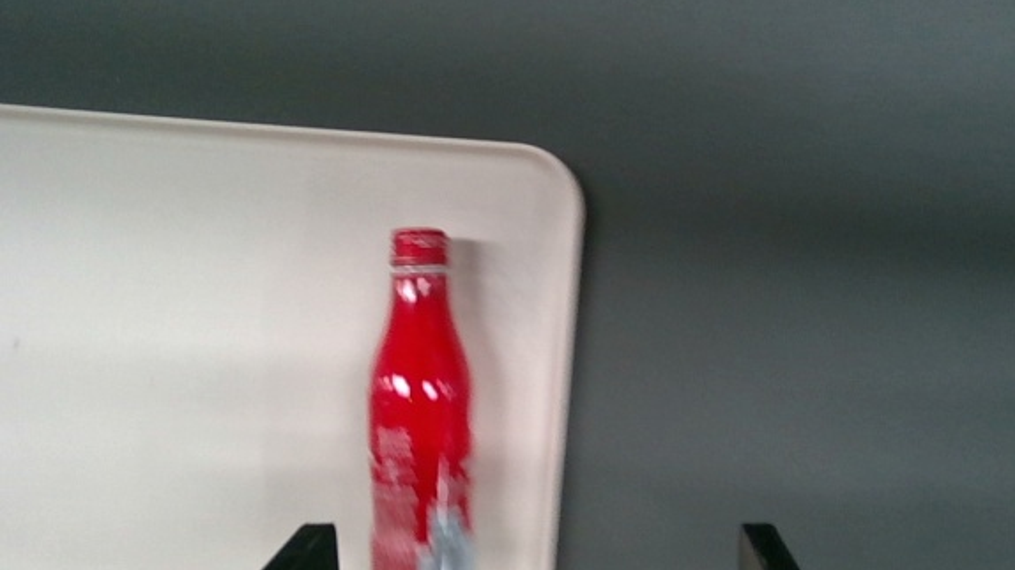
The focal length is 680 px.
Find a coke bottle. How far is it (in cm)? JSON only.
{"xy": [421, 469], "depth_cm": 33.2}
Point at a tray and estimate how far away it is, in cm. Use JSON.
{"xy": [177, 354], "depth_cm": 37.6}
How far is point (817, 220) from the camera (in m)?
0.360
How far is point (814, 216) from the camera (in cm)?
36.0
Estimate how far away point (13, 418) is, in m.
0.380
